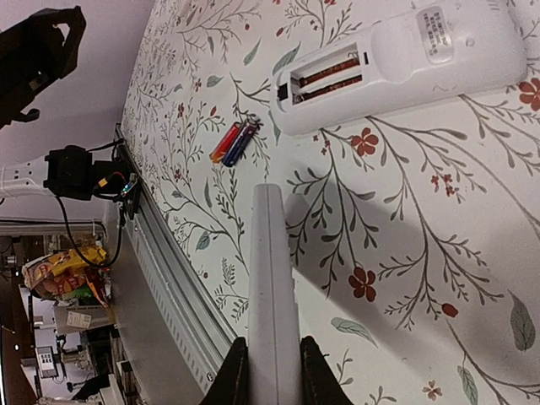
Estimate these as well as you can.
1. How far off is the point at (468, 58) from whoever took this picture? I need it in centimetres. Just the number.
8.2
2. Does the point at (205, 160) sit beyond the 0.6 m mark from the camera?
No
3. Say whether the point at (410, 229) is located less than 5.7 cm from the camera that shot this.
No
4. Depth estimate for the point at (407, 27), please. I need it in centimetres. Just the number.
9.7
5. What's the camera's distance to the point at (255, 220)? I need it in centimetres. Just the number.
13.5
